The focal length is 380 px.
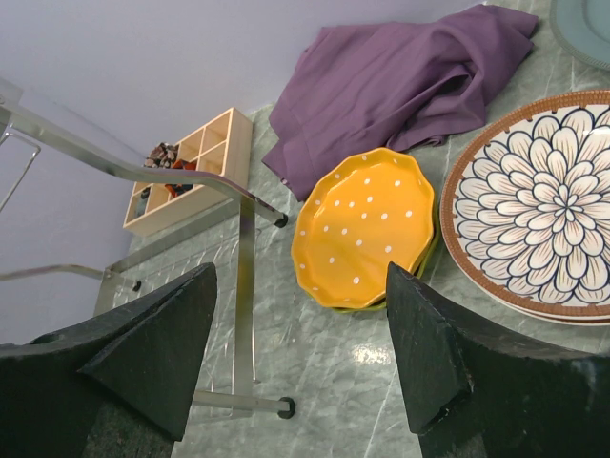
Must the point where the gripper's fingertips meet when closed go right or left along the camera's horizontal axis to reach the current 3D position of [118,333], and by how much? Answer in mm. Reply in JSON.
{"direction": "left", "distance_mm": 37}

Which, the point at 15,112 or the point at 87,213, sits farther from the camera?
the point at 87,213

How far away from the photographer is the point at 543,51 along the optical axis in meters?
0.42

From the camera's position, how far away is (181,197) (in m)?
0.68

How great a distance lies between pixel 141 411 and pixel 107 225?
0.90 metres

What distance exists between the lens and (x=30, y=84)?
778 mm

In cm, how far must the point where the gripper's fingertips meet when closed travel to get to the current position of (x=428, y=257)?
27.1

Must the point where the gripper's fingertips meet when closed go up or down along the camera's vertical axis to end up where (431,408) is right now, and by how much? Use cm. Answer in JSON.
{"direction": "down", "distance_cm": 2.5}

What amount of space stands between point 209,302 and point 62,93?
0.88 metres

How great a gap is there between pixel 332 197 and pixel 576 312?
296 millimetres

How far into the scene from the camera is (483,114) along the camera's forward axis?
0.43 metres

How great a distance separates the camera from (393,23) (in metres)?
0.54

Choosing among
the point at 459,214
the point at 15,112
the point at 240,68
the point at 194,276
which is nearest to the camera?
the point at 194,276

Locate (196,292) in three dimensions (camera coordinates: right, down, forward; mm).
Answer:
(-38, 22, 125)

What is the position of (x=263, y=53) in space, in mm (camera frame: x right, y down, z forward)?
(-83, -298, 644)

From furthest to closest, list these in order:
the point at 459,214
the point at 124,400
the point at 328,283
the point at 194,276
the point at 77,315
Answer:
the point at 77,315 > the point at 328,283 > the point at 459,214 > the point at 194,276 > the point at 124,400

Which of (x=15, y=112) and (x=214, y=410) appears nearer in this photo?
(x=15, y=112)

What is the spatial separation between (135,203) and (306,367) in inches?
21.79

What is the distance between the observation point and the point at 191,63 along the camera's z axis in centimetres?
68.0

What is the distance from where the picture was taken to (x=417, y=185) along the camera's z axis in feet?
1.34

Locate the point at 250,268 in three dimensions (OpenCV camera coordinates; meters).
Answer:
(-0.071, 0.048, 0.432)

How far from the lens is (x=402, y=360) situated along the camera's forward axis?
0.12m

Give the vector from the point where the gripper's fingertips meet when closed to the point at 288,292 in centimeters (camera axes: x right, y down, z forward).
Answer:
(-2.7, 7.0, 36.0)

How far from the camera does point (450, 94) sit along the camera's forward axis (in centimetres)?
43.4

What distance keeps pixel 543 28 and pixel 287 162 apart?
14.06 inches

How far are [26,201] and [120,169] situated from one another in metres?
0.55

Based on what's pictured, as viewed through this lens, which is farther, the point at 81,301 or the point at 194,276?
the point at 81,301
